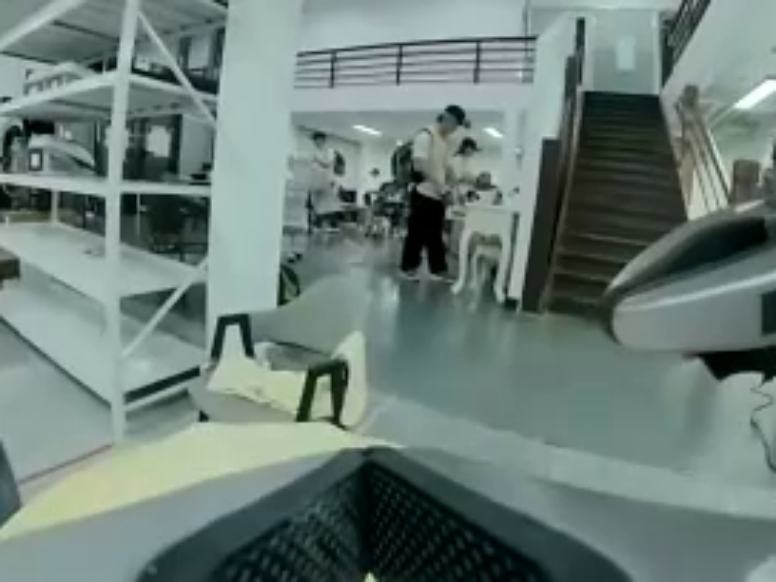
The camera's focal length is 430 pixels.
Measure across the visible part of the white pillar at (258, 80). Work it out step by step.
True size ≈ 30.0 cm
Edge pixels: (220, 77), (291, 84)
Size in the image = sqrt((291 - 220)^2 + (84 - 77)^2) = 71 px
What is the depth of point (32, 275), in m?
3.24
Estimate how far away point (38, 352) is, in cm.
222.1
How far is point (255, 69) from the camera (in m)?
1.68
